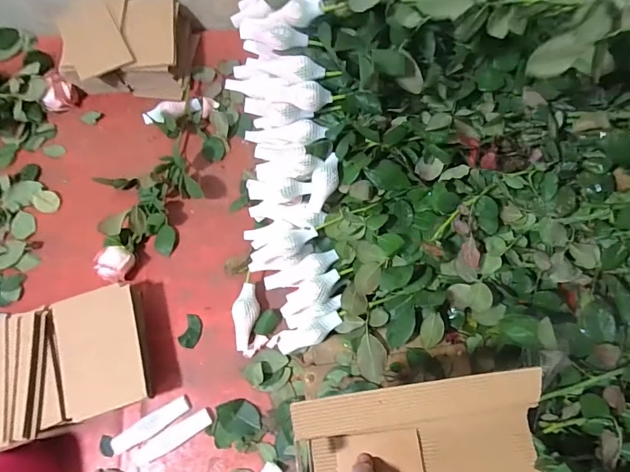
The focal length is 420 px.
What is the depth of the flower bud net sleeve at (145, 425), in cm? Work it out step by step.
Endpoints: (111, 450), (189, 401)
Real size ≈ 11.1 cm
Size in the image = √((189 − 111)² + (450 − 401)²) = 92 px
Distance = focal length × real size / size in the image = 420 × 11.1 / 92 = 50.7 cm
